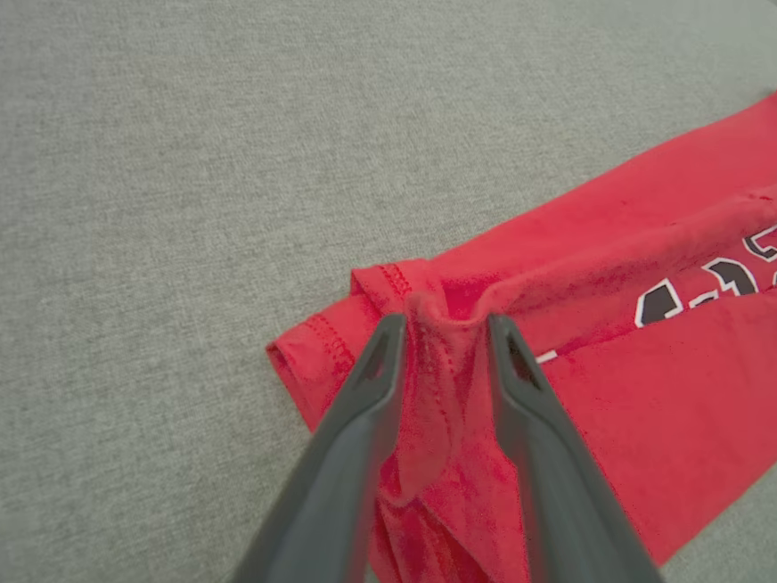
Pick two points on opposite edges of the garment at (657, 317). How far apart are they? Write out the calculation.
Physical span ≈ 15.4 cm
Edge pixels: (590, 181), (743, 491)
Span in pixels = √((743 − 590)² + (491 − 181)²) = 346 px
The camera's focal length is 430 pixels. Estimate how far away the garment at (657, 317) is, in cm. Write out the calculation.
Depth = focal length × physical span / span in pixels = 430 × 15.4 / 346 = 19.1 cm
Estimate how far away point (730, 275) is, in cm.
21.5
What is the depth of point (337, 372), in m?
0.137
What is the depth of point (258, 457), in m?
0.132
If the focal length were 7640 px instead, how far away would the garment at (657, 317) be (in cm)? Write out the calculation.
Depth = focal length × physical span / span in pixels = 7640 × 15.4 / 346 = 340.0 cm
